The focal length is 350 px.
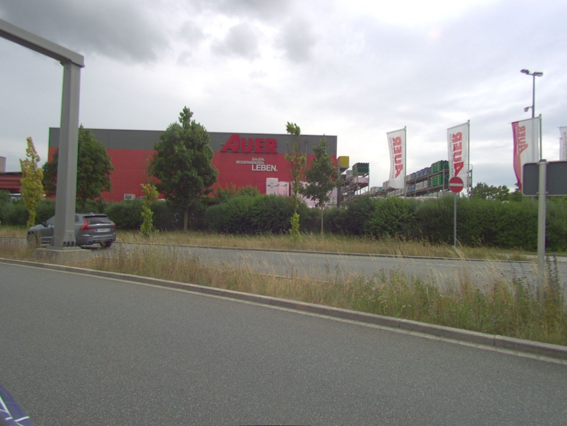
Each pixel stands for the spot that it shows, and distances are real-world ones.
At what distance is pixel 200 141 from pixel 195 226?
276 inches

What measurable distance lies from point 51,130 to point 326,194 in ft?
123

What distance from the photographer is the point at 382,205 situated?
2022cm

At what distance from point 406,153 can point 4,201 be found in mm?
40172

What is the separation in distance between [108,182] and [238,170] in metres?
14.5

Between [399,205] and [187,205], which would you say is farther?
[187,205]

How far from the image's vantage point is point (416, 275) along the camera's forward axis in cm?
913

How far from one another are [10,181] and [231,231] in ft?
112

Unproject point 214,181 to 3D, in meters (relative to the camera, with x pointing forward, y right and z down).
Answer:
(29.17, -5.76, -2.57)

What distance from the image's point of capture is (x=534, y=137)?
2028 centimetres

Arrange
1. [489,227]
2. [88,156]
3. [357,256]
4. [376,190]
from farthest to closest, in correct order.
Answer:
[376,190] > [88,156] > [489,227] > [357,256]

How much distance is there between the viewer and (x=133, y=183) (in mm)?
42175

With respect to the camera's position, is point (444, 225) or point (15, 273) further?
point (444, 225)

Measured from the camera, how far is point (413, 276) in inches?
357

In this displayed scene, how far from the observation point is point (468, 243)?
59.2ft

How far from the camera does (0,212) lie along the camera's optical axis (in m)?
34.3

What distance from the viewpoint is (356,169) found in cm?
3346

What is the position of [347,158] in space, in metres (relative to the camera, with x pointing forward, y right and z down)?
(43.50, 7.75, -6.45)

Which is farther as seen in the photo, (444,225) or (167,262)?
(444,225)

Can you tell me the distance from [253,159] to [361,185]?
48.5ft

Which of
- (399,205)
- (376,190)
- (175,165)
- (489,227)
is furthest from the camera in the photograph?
(376,190)

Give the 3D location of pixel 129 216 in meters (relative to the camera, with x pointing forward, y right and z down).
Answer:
(29.58, -13.06, 0.26)

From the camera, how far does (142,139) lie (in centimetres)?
4249
